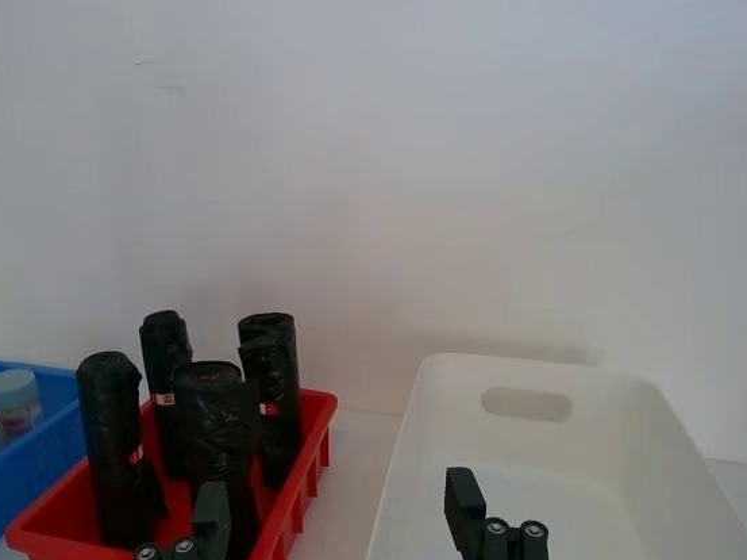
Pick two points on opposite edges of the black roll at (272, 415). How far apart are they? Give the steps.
Real size: about 15.7 cm
Edge pixels: (265, 314), (278, 487)
Size in pixels = sqrt((278 - 265)^2 + (487 - 314)^2) = 173 px
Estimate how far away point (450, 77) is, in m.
0.471
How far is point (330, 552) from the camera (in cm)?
42.2
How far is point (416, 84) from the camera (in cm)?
48.0
